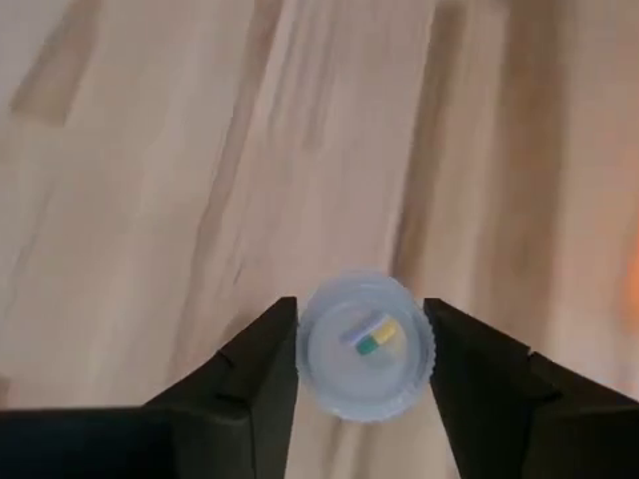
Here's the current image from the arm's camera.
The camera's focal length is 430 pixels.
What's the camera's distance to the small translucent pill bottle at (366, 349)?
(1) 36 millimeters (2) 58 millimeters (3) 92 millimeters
3
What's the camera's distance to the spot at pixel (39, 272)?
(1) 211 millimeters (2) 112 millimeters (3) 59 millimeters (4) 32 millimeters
1
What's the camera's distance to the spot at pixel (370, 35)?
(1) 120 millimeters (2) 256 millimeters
2
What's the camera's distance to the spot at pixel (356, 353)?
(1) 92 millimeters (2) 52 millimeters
1
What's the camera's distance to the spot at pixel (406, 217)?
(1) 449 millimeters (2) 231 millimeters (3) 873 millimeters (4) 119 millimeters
2
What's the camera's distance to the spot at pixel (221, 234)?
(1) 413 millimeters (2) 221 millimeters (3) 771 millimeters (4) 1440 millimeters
2
